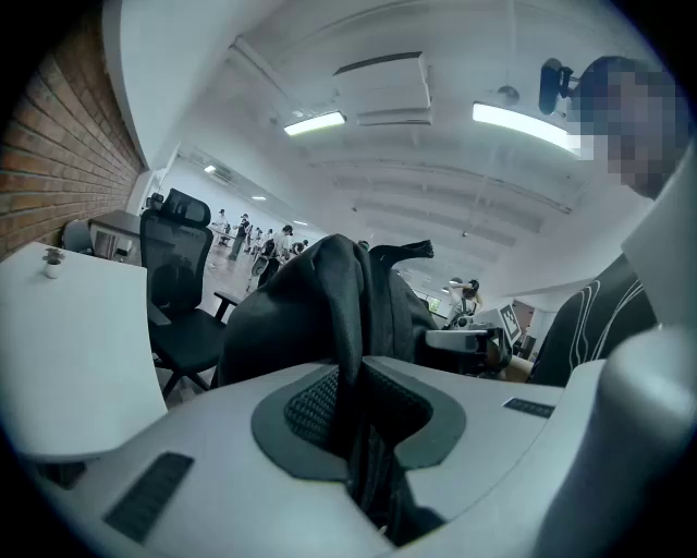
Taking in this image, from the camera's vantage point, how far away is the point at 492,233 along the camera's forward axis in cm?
324.7

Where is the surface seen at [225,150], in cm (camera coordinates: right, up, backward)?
(-227.4, 235.1, -215.2)

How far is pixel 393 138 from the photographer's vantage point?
2.238m

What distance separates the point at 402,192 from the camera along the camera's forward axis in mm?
3590

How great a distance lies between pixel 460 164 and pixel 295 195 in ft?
12.185

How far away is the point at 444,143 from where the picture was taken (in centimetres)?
188.5

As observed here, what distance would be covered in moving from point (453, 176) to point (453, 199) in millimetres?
775

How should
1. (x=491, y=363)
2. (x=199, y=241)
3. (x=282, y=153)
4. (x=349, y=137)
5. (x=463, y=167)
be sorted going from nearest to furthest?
1. (x=491, y=363)
2. (x=199, y=241)
3. (x=463, y=167)
4. (x=349, y=137)
5. (x=282, y=153)

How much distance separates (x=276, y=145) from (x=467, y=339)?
14.221 ft

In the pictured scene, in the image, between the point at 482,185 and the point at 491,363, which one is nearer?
the point at 491,363

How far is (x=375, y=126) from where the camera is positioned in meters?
2.123

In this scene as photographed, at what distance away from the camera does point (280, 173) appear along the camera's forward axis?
3296mm

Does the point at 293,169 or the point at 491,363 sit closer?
the point at 491,363

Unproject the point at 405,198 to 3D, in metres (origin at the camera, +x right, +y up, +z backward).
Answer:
(1.417, 1.978, -3.762)

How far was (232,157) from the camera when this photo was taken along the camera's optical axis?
2.318 metres

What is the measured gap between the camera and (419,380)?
68 mm

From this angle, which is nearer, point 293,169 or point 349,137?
point 349,137

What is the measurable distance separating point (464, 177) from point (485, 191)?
0.551 m

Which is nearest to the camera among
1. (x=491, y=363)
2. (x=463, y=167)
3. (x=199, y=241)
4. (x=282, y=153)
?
(x=491, y=363)

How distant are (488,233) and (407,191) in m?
2.319

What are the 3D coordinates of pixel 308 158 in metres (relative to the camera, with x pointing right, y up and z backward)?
(-0.988, 2.931, -3.457)

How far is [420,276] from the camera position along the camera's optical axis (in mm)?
5175

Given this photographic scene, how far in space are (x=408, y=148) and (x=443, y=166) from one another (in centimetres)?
68.0
